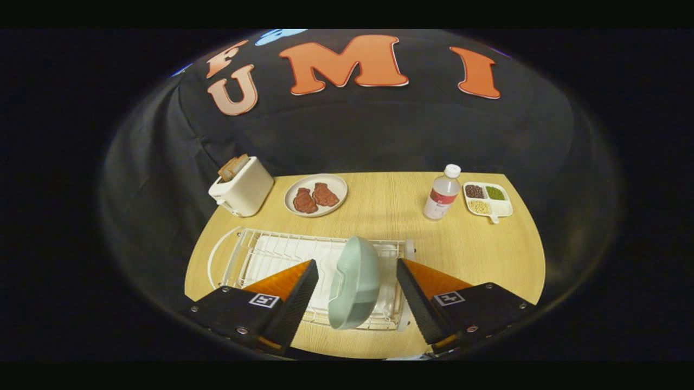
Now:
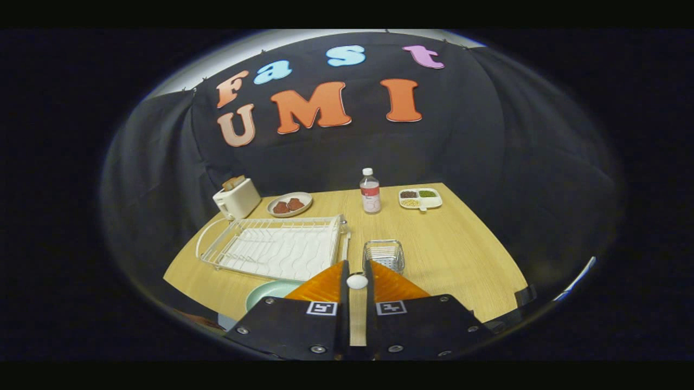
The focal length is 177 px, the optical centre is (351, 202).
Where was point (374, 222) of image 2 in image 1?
[438, 234]
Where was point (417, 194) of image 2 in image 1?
[484, 192]
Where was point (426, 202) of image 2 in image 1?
[496, 207]
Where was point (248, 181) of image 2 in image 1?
[253, 161]
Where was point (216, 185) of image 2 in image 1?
[216, 163]
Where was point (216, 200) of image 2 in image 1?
[214, 196]
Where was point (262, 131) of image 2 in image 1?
[267, 93]
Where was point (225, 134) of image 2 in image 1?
[219, 102]
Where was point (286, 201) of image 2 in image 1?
[310, 188]
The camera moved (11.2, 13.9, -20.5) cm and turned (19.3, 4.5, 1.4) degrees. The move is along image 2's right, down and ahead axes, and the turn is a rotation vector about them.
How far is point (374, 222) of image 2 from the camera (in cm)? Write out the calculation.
In image 1: (438, 234)
Lens distortion: too large to triangulate
Depth by eye ≈ 55.9 cm
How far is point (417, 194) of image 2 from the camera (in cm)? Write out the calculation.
In image 1: (484, 192)
Lens distortion: too large to triangulate
Depth by eye ≈ 65.0 cm
